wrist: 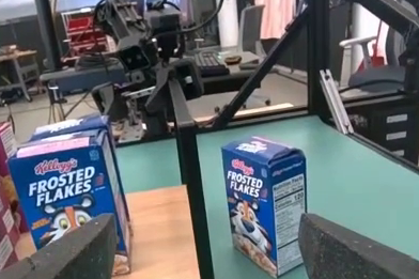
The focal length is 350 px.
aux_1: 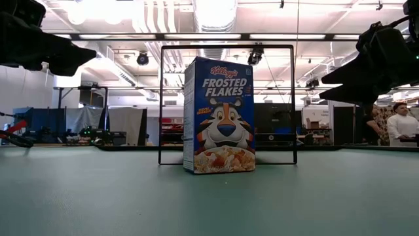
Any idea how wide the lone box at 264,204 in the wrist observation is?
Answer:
approx. 0.081 m
